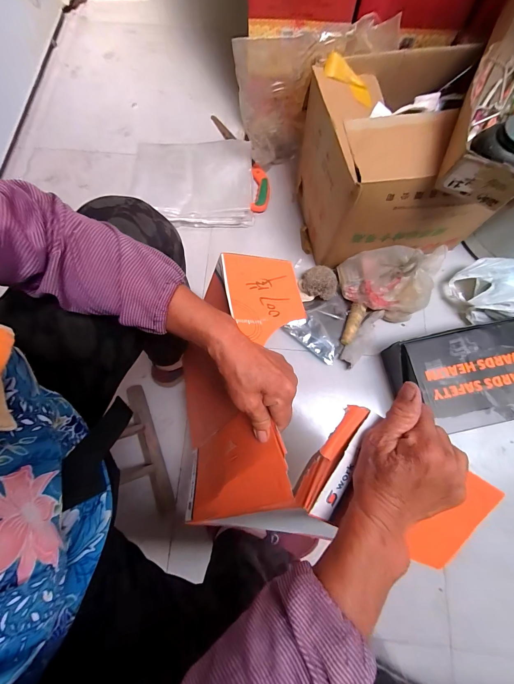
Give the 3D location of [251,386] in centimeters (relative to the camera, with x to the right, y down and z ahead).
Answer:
(-0.6, 4.3, 27.3)

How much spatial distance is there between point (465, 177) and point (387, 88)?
1.199 ft

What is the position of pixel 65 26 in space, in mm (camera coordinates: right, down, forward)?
(-704, -1162, 1045)

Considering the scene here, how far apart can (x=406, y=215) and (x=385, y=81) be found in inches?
13.09

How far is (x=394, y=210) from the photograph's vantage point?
0.578m

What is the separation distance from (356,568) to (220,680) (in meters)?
0.117

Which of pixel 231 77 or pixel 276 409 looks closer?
pixel 276 409

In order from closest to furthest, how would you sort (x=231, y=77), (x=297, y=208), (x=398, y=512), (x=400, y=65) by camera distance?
(x=398, y=512)
(x=400, y=65)
(x=297, y=208)
(x=231, y=77)

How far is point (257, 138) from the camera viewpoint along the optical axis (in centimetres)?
79.4

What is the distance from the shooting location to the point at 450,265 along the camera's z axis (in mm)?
820

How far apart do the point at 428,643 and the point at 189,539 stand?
1.708ft

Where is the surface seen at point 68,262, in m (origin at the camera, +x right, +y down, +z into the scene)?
(-0.165, -0.069, 0.249)

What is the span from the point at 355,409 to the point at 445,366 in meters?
0.461

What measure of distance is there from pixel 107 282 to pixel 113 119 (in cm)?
99.8

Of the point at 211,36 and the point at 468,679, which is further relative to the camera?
the point at 211,36

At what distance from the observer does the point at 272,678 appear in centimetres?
17.9

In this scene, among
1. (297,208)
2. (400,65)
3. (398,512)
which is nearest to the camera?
(398,512)

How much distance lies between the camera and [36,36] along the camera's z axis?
93.9cm

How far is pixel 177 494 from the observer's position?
2.110 feet

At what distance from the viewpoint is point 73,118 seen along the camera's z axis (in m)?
0.966

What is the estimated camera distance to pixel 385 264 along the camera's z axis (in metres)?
0.688

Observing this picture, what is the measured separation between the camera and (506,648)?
565mm

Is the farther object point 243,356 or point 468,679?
point 468,679
